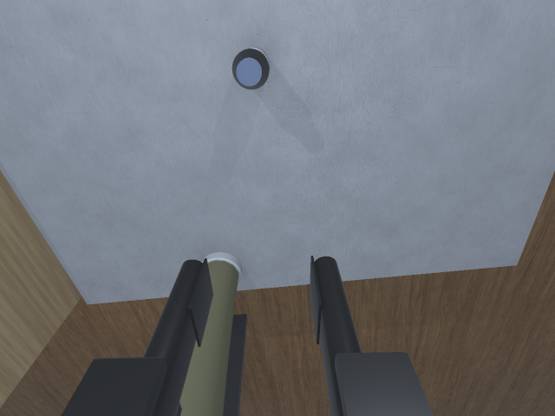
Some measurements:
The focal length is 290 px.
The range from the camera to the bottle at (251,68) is 34 cm.
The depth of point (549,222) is 141 cm.
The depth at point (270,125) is 48 cm.
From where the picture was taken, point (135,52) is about 42 cm away.
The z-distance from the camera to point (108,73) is 44 cm.
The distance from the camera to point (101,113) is 47 cm.
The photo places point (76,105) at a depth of 46 cm.
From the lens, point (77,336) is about 181 cm away.
